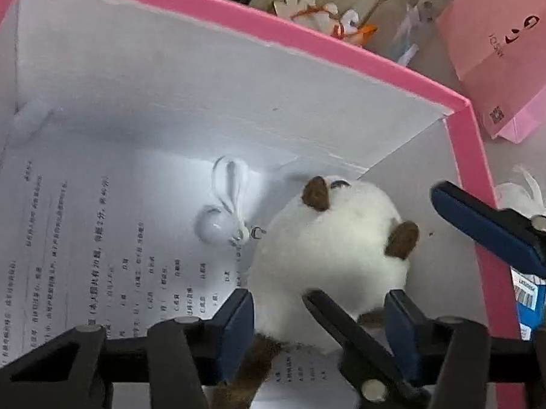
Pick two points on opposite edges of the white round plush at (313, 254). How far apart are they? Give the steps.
Physical size ≈ 5.9 cm
Opposite edges: (276, 215), (367, 311)
Size in the image = sqrt((367 - 276)^2 + (311 - 215)^2) = 132 px
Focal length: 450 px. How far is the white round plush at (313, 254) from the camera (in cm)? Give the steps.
Depth = focal length * physical size / size in the image = 450 * 5.9 / 132 = 20.1 cm
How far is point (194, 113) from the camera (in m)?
0.20
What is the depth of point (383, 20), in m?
1.05
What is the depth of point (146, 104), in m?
0.20
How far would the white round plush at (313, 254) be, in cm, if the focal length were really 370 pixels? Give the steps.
Depth = focal length * physical size / size in the image = 370 * 5.9 / 132 = 16.5 cm
